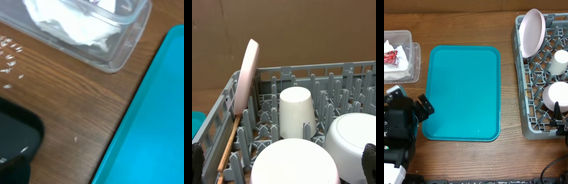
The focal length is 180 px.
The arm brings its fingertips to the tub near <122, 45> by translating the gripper 0 inches to the right, 1 inch up and 9 inches forward.
